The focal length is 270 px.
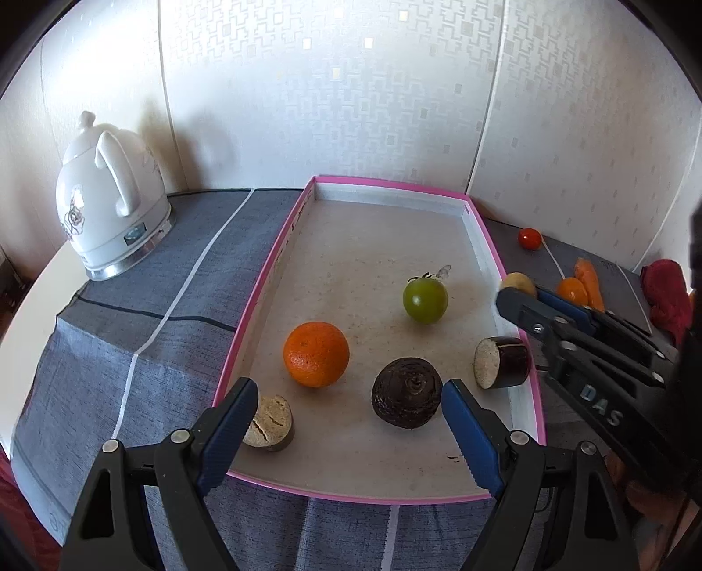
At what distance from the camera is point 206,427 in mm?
72

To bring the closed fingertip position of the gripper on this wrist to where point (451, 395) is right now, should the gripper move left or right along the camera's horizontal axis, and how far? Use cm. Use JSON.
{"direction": "right", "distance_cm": 4.2}

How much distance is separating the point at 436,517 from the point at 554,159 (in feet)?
1.205

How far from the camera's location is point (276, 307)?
201mm

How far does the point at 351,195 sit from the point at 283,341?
7.73 inches

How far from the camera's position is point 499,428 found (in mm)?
73

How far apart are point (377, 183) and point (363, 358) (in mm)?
208

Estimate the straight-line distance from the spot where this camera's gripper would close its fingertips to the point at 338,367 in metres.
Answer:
0.019

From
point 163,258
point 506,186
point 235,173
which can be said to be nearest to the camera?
point 163,258

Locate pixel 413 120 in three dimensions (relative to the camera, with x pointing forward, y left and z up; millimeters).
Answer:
(230, -68, 197)

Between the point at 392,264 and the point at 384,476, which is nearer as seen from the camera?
the point at 384,476

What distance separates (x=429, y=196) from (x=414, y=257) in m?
0.097

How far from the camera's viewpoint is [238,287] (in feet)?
0.682

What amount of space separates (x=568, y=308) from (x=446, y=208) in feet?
0.669

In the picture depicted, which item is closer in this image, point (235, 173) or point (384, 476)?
point (384, 476)

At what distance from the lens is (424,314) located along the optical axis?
182mm

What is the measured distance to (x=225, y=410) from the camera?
82 millimetres

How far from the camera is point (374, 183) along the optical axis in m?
0.286

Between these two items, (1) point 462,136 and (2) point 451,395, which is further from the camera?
(1) point 462,136

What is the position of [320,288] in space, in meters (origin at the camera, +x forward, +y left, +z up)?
(0.214, 0.023, 0.014)

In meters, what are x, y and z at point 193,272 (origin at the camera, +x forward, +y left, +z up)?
(0.224, 0.147, 0.032)

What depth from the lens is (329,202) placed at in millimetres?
298

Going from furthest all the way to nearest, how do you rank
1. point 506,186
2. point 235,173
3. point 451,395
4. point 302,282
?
point 235,173
point 506,186
point 302,282
point 451,395

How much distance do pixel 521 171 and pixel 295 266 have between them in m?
0.281

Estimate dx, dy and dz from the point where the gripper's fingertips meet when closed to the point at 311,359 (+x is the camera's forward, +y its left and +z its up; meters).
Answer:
(0.012, 0.020, 0.007)

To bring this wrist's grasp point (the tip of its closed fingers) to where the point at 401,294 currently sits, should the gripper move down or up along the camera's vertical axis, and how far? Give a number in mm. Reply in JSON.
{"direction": "up", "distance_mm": 44}

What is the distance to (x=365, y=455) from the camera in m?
0.137
